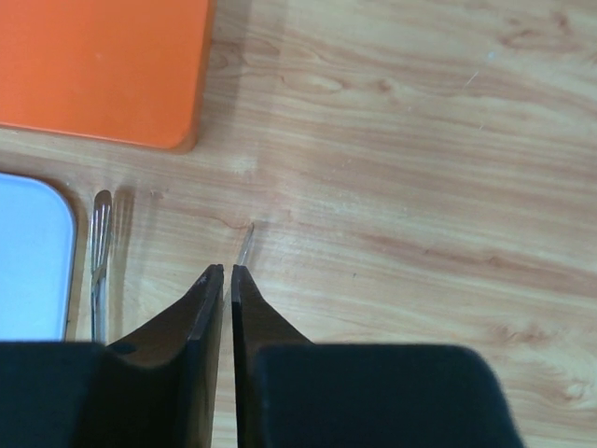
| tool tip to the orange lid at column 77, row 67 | 5.8 inches |
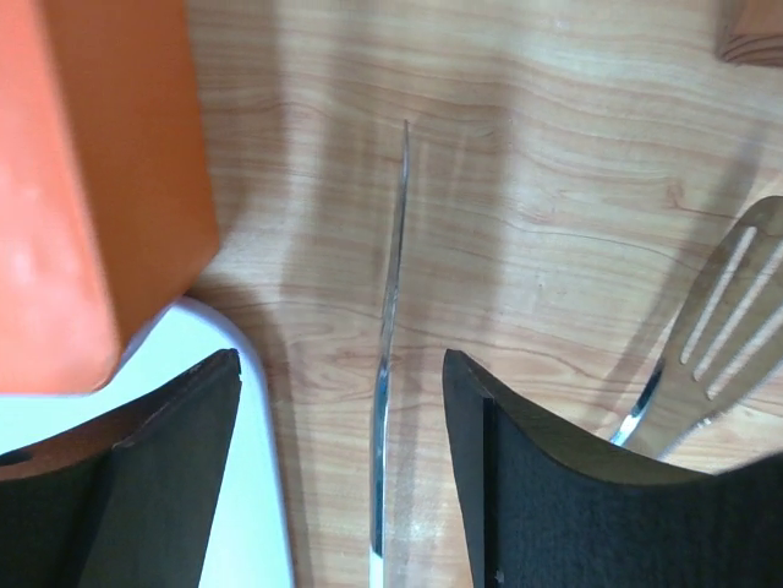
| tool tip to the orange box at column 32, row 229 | 3.2 inches |
